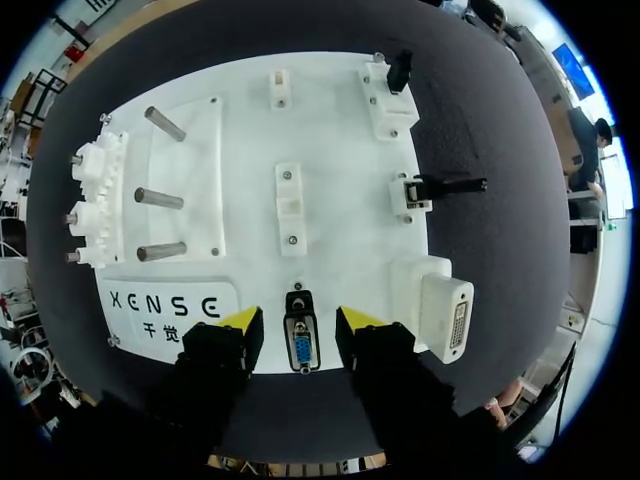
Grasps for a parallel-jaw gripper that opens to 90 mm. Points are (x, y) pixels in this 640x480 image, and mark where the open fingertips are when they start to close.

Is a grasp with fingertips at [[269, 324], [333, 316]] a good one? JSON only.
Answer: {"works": true}

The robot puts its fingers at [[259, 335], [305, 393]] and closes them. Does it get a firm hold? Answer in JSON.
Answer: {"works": false, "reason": "slips"}

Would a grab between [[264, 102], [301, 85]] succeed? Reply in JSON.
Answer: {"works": true}

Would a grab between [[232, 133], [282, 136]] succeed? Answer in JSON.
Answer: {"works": false, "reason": "misses"}

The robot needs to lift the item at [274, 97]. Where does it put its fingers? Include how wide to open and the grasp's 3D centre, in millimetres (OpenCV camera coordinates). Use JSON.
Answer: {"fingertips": [[257, 89], [305, 87]], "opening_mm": 35, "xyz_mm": [-20, -106, 127]}

